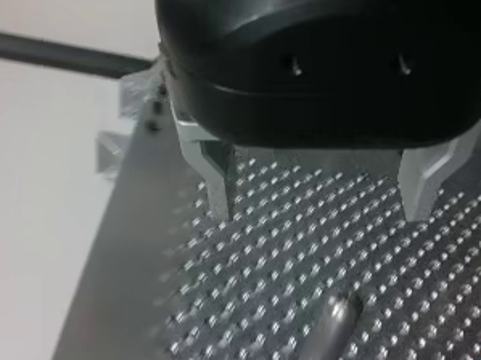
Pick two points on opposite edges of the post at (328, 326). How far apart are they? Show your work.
Actual size ≈ 1.1 cm
Endpoints: (316, 320), (349, 338)
Size in pixels = √((349 − 316)² + (338 − 320)²) = 38 px
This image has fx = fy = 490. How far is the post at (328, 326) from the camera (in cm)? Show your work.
Distance from the camera = focal length × actual size ÷ size in pixels = 490 × 1.1 ÷ 38 = 14.2 cm
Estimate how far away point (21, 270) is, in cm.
31.1
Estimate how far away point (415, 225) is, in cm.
41.4
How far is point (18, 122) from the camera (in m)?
0.427
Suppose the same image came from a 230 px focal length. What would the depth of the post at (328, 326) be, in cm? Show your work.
Distance from the camera = focal length × actual size ÷ size in pixels = 230 × 1.1 ÷ 38 = 6.7 cm
